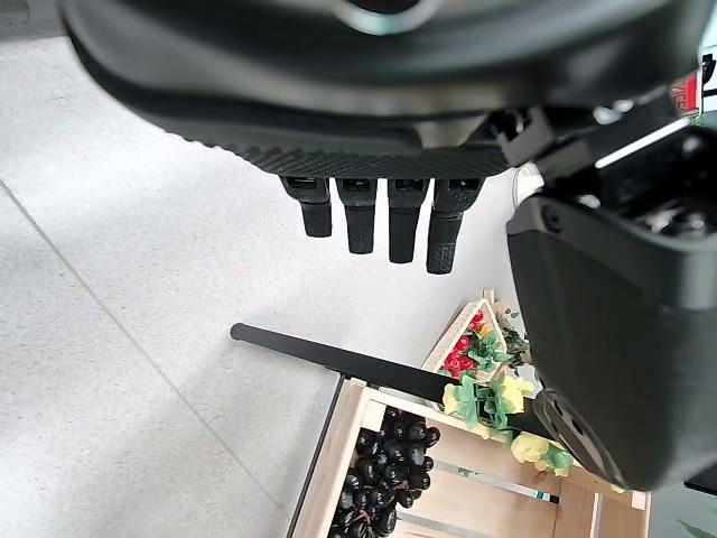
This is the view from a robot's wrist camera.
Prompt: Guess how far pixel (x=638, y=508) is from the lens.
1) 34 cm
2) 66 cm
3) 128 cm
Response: 1

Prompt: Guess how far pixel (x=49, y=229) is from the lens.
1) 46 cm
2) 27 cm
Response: 1

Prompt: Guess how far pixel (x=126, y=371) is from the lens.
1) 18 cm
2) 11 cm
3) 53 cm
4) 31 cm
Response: 3

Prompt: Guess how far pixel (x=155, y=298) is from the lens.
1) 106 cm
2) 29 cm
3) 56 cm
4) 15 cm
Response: 3

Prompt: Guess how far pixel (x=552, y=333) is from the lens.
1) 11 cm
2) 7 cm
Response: 2

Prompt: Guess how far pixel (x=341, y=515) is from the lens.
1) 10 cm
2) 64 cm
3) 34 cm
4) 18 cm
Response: 3

